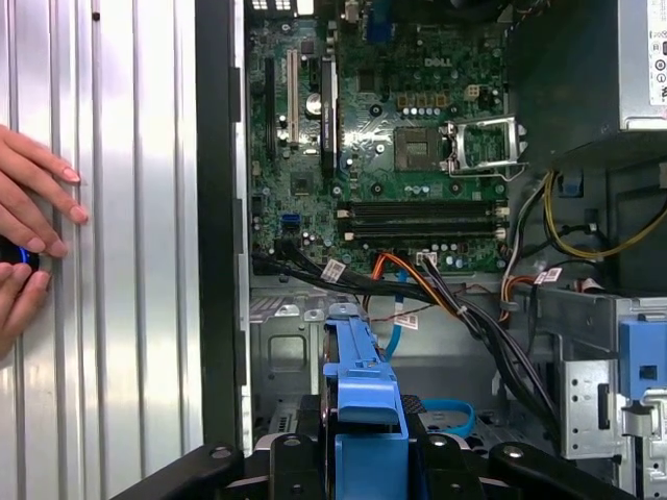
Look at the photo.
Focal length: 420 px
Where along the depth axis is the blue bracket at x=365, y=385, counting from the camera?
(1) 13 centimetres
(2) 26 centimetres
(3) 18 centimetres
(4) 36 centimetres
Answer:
1
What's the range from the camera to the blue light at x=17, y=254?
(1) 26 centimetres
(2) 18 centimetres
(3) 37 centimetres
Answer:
3
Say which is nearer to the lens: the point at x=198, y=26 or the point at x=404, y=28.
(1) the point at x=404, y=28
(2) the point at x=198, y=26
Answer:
2
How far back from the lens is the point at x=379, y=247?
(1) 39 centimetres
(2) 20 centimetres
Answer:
1
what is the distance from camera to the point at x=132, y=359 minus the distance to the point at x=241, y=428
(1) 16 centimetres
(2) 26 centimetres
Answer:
1
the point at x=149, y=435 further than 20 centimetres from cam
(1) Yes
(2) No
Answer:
1
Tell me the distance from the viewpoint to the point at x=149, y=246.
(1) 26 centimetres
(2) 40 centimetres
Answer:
2
